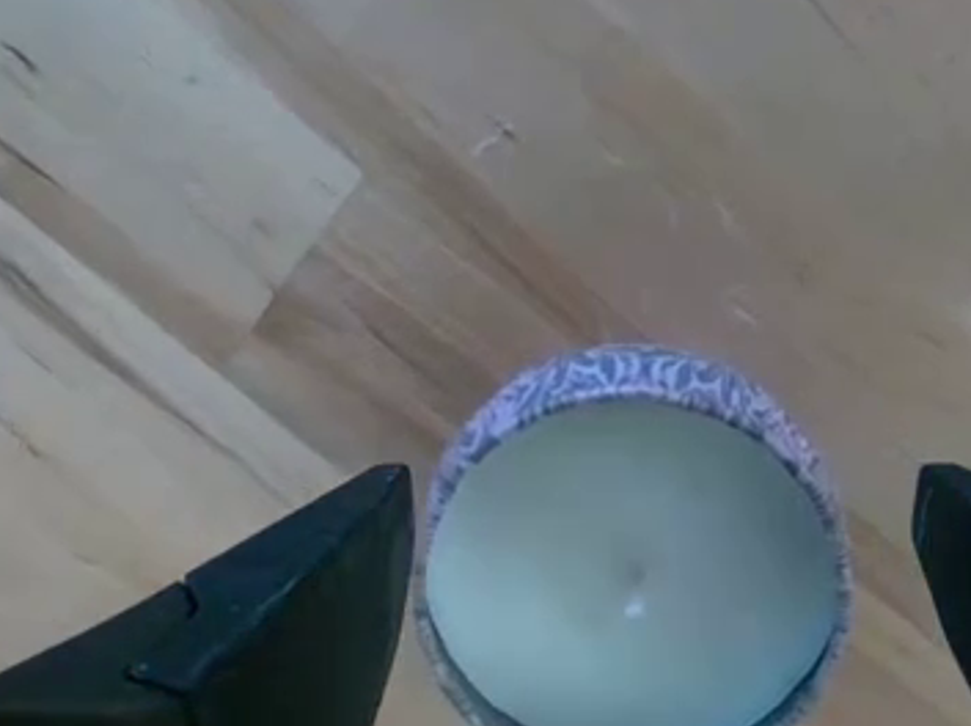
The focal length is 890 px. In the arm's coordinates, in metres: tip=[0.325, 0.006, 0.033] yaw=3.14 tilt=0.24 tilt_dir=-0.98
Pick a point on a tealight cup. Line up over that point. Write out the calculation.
Tealight cup: pixel (636, 573)
Going straight down, the gripper lands at: (683, 495)
Offset right in the picture ≈ -0.006 m
Offset up in the picture ≈ -0.009 m
Picture right, in the arm's axes = (cos(yaw), sin(yaw)) = (cos(3.14), sin(3.14)) = (-1.000, 0.002)
Picture up, in the arm's axes = (-sin(yaw), cos(yaw)) = (-0.002, -1.000)
Move = offset right × picture right + offset up × picture up = -0.006 × (-1.000, 0.002) + (-0.009) × (-0.002, -1.000) = (0.006, 0.009) m
Target = tip + move = (0.325, 0.006) + (0.006, 0.009) = (0.331, 0.015) m
Length of the move = √(0.006² + 0.009²) = 0.011 m
Lined up before moving (within 0.02 m)? 0.011 < 0.02, so yes
